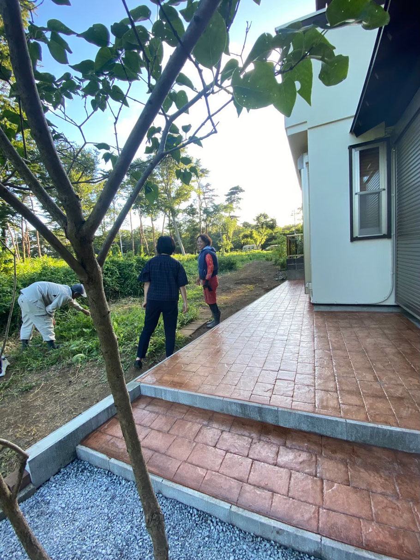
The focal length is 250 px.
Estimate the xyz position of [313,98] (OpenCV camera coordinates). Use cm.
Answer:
(183, -321, 436)

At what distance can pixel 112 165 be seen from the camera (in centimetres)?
111

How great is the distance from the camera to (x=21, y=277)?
231 inches

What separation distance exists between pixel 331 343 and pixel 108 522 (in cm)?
271

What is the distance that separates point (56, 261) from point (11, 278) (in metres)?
1.71

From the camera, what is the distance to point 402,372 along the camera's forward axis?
2271mm

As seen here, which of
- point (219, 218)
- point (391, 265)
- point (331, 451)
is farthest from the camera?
point (219, 218)

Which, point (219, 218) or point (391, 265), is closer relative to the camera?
point (391, 265)

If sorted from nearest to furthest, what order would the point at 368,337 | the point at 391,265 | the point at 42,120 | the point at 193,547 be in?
1. the point at 42,120
2. the point at 193,547
3. the point at 368,337
4. the point at 391,265

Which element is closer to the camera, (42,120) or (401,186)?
(42,120)

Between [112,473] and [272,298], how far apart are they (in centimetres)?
499

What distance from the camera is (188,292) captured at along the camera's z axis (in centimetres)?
821

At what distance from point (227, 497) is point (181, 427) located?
69 centimetres

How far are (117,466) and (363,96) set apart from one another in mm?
4515

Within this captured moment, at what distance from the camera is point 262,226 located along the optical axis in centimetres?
3350

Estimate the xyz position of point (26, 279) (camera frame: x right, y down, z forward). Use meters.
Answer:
(-4.43, -0.01, 5.95)

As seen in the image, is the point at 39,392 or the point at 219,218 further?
the point at 219,218

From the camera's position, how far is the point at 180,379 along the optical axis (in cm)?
256

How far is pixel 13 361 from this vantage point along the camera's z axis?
4031 millimetres

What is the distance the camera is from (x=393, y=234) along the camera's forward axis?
3.77 metres

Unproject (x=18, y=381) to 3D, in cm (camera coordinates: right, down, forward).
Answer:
(-269, 142, 345)

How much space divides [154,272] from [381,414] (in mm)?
2605

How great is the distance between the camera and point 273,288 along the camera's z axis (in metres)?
7.87
